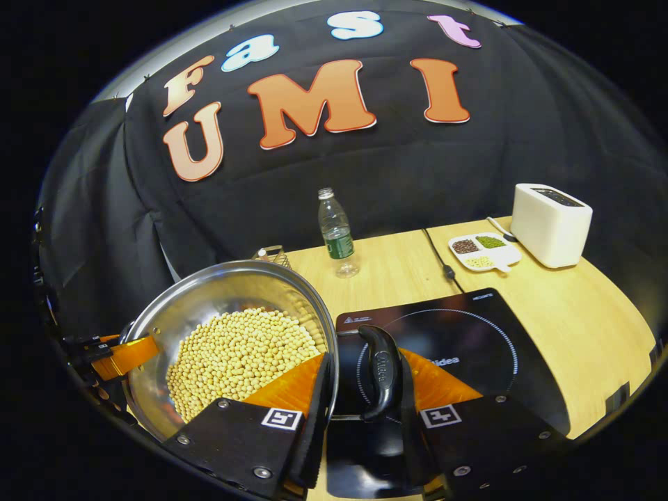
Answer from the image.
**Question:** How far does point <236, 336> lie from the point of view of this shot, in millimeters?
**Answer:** roughly 231 mm

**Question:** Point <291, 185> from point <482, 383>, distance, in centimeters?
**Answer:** roughly 76.5 cm

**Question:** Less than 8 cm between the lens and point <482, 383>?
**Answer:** no

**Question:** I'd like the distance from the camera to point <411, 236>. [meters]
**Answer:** roughly 0.657 m

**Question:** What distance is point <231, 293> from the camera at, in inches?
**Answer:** roughly 10.3 in

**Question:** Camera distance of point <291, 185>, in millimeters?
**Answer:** roughly 725 mm

